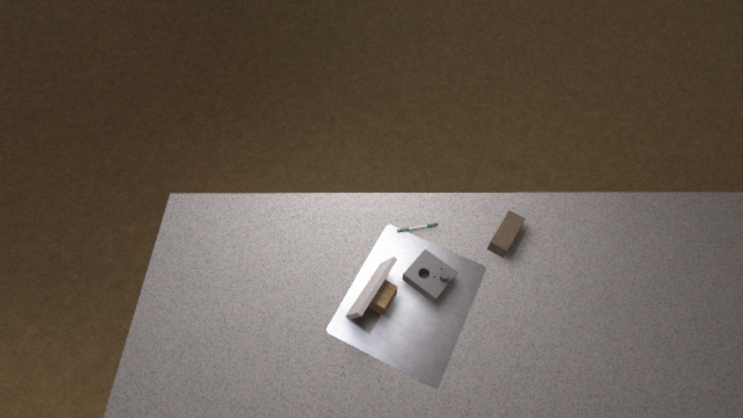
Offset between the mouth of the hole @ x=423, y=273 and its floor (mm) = 28
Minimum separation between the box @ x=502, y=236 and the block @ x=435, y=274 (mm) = 122
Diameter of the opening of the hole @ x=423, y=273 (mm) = 28
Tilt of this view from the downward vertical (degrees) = 34
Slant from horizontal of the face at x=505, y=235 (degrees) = 0
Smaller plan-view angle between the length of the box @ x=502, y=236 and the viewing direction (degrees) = 33
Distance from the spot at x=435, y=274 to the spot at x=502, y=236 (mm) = 207
